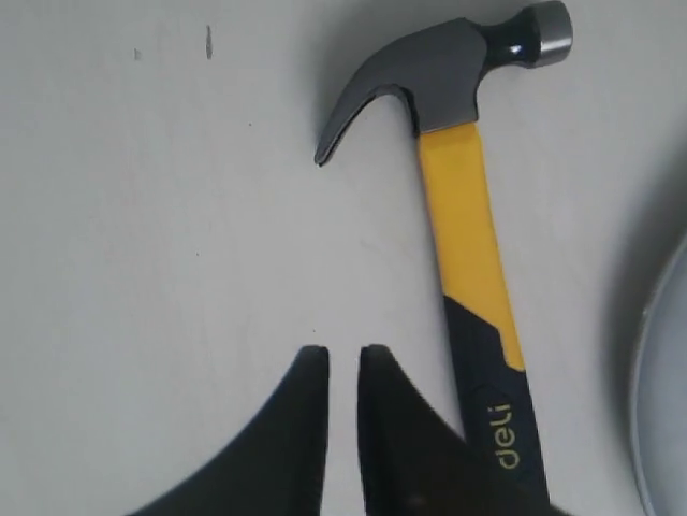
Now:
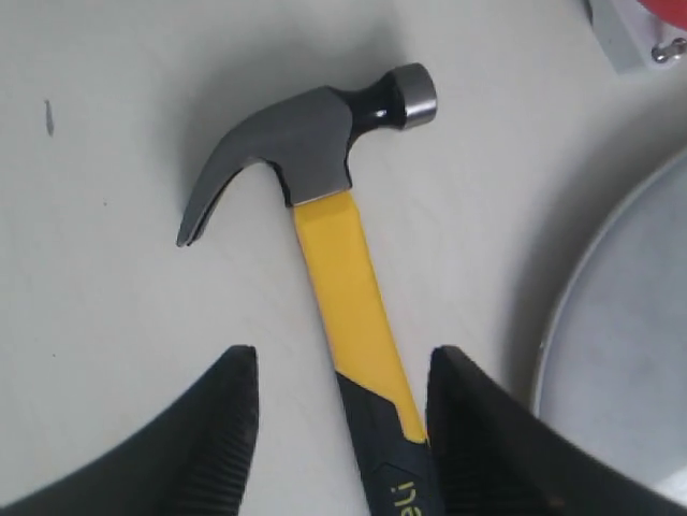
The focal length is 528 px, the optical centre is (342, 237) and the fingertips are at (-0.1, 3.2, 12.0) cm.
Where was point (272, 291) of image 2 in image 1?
[387, 216]
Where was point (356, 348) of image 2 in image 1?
[466, 274]
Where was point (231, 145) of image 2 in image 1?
[370, 70]
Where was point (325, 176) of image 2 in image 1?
[454, 107]
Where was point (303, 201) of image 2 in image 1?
[430, 129]
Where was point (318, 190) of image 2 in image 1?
[445, 120]
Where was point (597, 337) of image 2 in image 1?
out of view
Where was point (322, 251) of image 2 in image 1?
[442, 178]
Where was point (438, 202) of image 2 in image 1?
[559, 143]
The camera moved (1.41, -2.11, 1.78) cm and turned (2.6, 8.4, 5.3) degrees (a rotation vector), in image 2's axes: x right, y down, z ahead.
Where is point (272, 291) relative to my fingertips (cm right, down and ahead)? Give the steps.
Same point in image 1: (387, 216)
Lens distortion: small
Corrected for the turn = (387, 216) rotated by (-2.6, -8.4, -5.3) degrees = (309, 240)
Parallax in y = 240 - 291 = -51 px
Pixels from centre = 240 - 237 = 3 px
Depth = (focal length * move down - pixels from centre * move ahead) / parallax = (528 * (-2.11) - 3 * 1.78) / (-51) = (-1114.08 - 5.34) / (-51) = -1119.42 / (-51) = 21.9 cm
Right of the camera = (x - centre x) * depth / focal length = (272 - 342) * 21.9 / 528 = -2.9 cm
Down from the camera = (y - centre y) * depth / focal length = (291 - 237) * 21.9 / 528 = 2.2 cm
From the fingertips = (right, down, depth) - fingertips = (-2.9, 2.2, 21.9) - (-0.1, 3.2, 12.0) = (-2.8, -1.0, 9.9) cm
Between the fingers? no
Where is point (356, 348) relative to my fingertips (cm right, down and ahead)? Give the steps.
Same point in image 1: (466, 274)
Lens distortion: small
Corrected for the turn = (466, 274) rotated by (-2.6, -8.4, -5.3) degrees = (391, 289)
Parallax in y = 289 - 348 = -59 px
Pixels from centre = 289 - 237 = 52 px
Depth = (focal length * move down - pixels from centre * move ahead) / parallax = (528 * (-2.11) - 52 * 1.78) / (-59) = (-1114.08 - 92.56) / (-59) = -1206.64 / (-59) = 20.5 cm
Right of the camera = (x - centre x) * depth / focal length = (356 - 342) * 20.5 / 528 = 0.5 cm
Down from the camera = (y - centre y) * depth / focal length = (348 - 237) * 20.5 / 528 = 4.3 cm
From the fingertips = (right, down, depth) - fingertips = (0.5, 4.3, 20.5) - (-0.1, 3.2, 12.0) = (0.6, 1.1, 8.5) cm
Between the fingers? no
